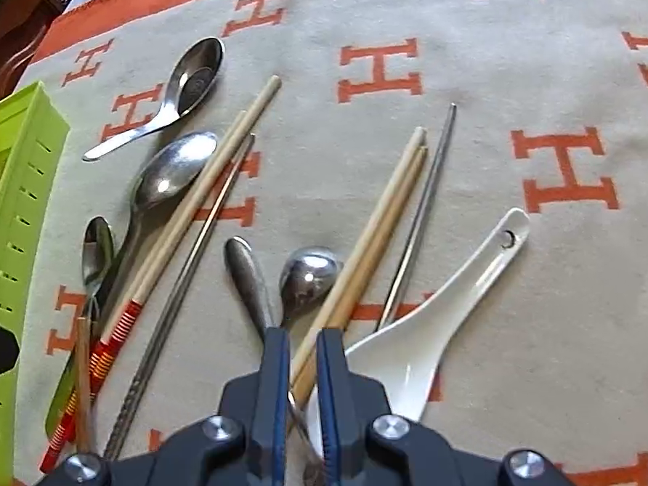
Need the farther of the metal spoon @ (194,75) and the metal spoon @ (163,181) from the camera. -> metal spoon @ (194,75)
